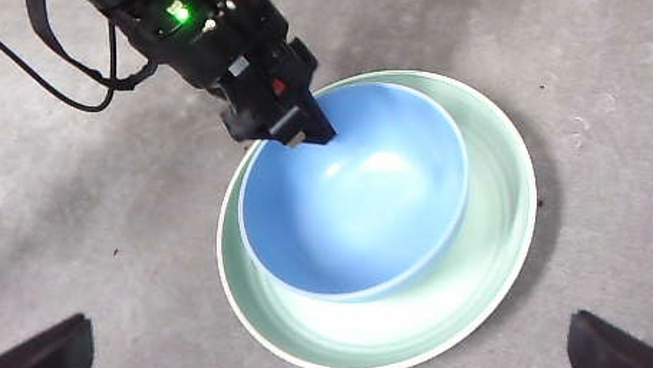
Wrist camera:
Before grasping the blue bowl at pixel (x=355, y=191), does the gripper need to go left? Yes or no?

No.

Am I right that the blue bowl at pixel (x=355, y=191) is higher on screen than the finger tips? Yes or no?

Yes.

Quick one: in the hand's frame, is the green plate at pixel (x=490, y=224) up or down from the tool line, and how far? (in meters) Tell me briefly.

Go 0.090 m down.

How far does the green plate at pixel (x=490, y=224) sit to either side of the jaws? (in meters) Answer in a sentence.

The sideways correction needed to align the end effector with the green plate at pixel (x=490, y=224) is 0.093 m right.

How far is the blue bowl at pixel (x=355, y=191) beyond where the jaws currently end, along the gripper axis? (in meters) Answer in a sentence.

Looking down the gripper's axis, the fingertips are behind the blue bowl at pixel (x=355, y=191) by 0.282 m.

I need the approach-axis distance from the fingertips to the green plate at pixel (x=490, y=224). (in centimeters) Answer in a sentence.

The approach depth from the fingertips to the green plate at pixel (x=490, y=224) is about 23.7 cm.

